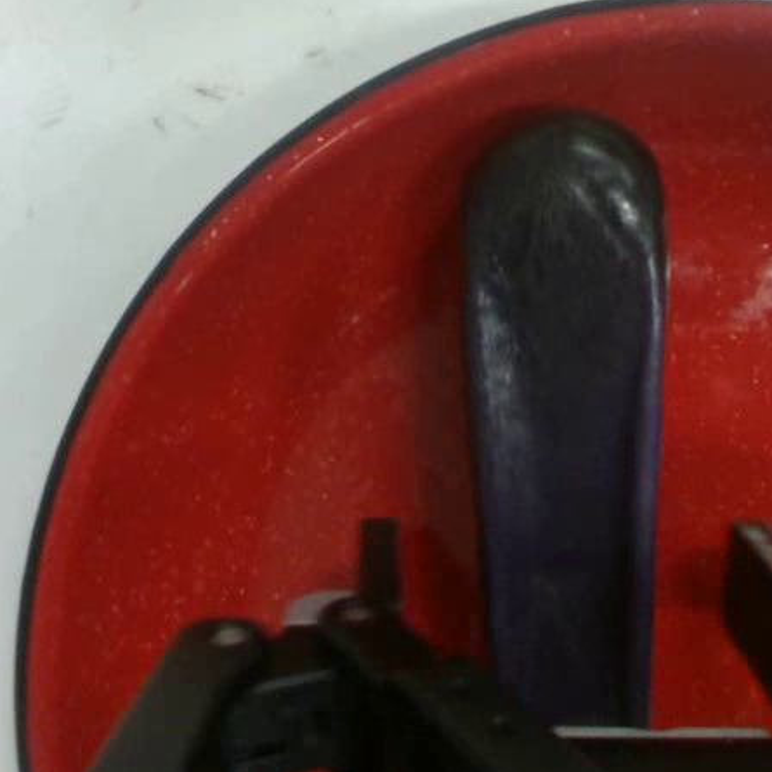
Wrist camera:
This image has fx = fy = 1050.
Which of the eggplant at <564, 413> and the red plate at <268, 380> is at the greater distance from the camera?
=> When the eggplant at <564, 413> and the red plate at <268, 380> are compared by camera distance, the farther is the red plate.
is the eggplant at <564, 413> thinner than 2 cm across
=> nope
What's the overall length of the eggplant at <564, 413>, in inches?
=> From one end to the other, the eggplant at <564, 413> is roughly 4 in.
